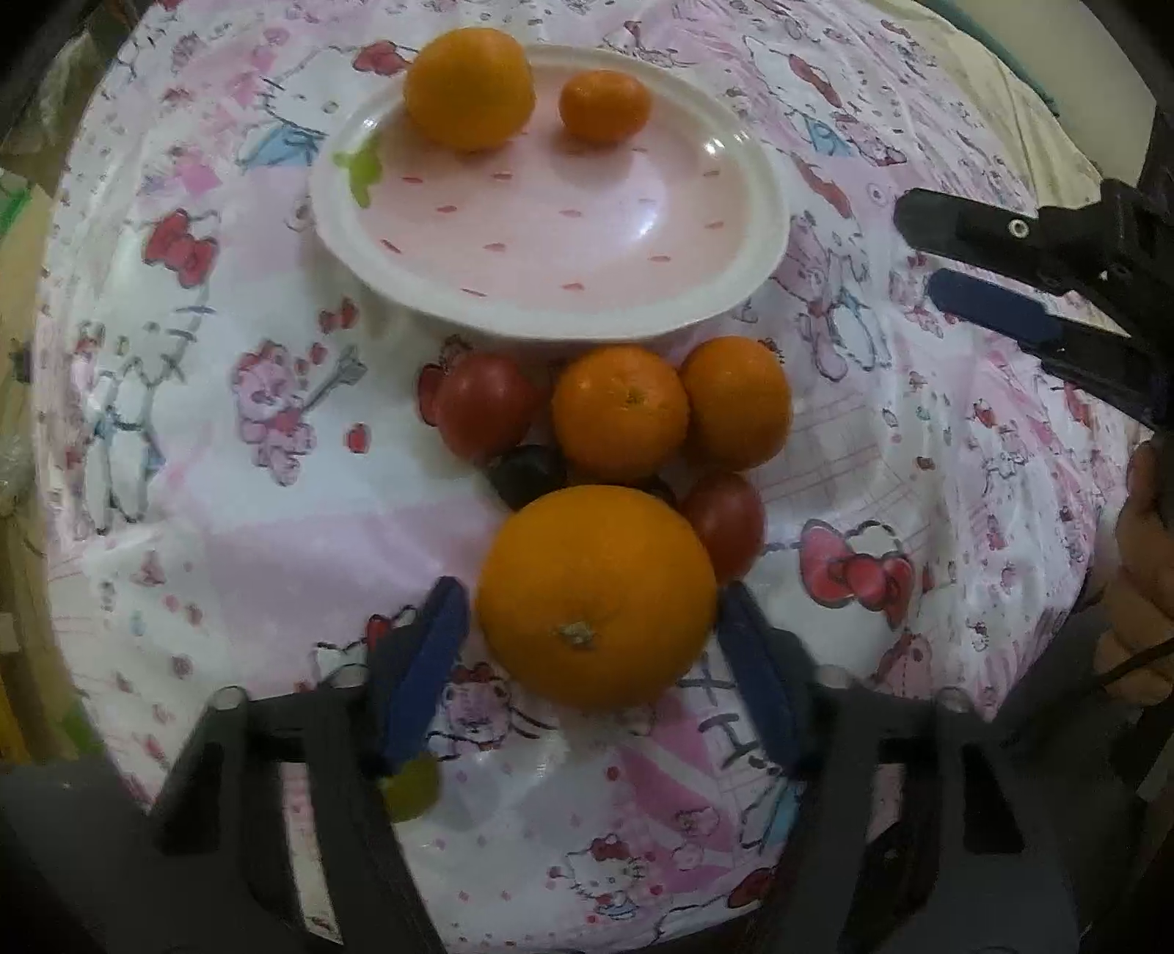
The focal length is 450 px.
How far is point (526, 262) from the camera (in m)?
0.158
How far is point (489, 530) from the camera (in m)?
0.135
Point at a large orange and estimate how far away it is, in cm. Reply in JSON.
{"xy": [596, 591], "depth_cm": 9.5}
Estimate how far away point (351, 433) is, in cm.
13.2
